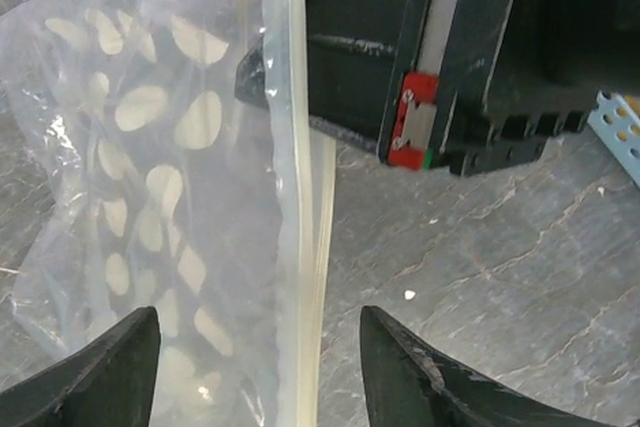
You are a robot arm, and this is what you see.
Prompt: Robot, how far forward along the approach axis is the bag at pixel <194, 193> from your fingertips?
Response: 0.185 meters

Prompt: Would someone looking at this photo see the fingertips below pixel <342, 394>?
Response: No

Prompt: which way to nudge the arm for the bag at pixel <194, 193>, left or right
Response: Left

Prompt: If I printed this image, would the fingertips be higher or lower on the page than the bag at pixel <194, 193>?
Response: Lower

